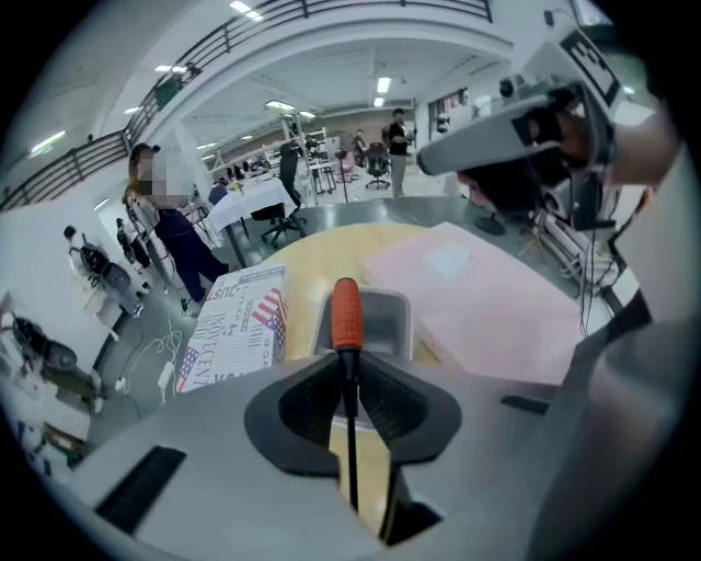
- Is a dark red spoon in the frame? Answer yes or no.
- no
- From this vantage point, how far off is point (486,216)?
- It's 70.4 inches away.
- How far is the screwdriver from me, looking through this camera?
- It's about 4.6 inches away.
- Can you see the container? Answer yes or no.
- yes
